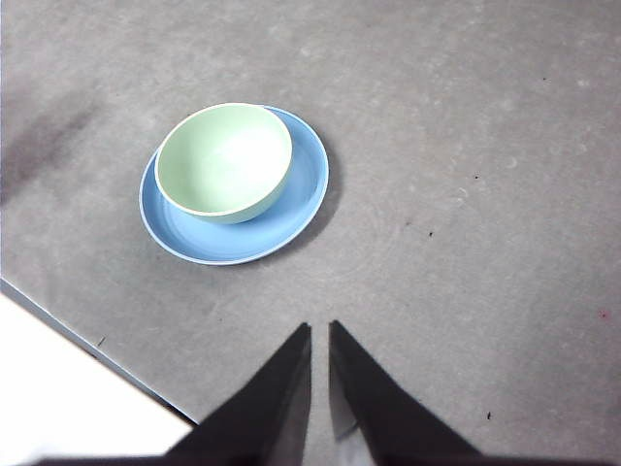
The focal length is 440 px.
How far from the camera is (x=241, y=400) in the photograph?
0.082 metres

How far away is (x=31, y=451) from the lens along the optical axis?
1.244 ft

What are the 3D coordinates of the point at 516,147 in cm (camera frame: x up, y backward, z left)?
(8.9, -46.2, -20.8)

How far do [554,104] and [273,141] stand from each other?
31.0 centimetres

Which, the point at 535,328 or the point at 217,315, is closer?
the point at 535,328

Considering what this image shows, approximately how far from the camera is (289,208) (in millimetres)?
456

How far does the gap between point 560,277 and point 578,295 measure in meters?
0.021

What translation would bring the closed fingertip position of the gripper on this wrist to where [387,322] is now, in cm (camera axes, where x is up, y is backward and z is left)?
(-5.2, -27.0, -6.1)

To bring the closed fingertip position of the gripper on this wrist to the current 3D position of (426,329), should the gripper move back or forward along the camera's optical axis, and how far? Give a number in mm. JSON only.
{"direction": "forward", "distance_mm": 264}

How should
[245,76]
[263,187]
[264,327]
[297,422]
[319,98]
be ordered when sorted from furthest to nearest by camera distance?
[245,76]
[319,98]
[263,187]
[264,327]
[297,422]

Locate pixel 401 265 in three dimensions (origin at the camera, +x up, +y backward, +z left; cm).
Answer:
(-3.2, -41.6, -7.9)

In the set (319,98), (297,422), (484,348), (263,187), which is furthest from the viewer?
(319,98)

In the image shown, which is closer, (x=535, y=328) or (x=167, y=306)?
(x=535, y=328)

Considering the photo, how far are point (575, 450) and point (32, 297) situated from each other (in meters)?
0.513

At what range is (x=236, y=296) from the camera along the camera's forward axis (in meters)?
0.425

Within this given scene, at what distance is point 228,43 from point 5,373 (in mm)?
463

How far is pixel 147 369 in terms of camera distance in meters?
0.403

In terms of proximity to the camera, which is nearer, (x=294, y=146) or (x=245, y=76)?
(x=294, y=146)

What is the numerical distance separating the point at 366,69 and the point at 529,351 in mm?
366

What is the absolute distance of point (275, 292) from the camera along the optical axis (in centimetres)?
42.0

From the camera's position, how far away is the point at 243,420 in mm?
75

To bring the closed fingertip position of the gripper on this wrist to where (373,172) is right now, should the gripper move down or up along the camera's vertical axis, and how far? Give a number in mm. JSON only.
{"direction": "up", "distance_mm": 93}

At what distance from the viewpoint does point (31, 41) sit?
64.9cm

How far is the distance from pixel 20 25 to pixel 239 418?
2.703ft

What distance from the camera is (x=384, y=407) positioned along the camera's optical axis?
0.079 meters

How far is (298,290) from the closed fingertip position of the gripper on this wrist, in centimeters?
29.6

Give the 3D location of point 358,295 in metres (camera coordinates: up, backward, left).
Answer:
(-0.060, -0.408, -0.037)
